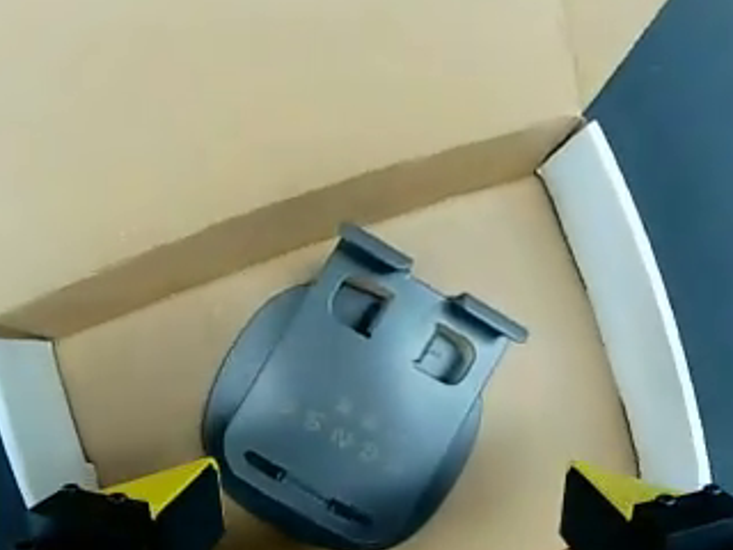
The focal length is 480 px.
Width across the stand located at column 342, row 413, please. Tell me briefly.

The stand located at column 342, row 413: about 8.2 cm.

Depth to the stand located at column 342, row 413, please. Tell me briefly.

12.9 cm, roughly.

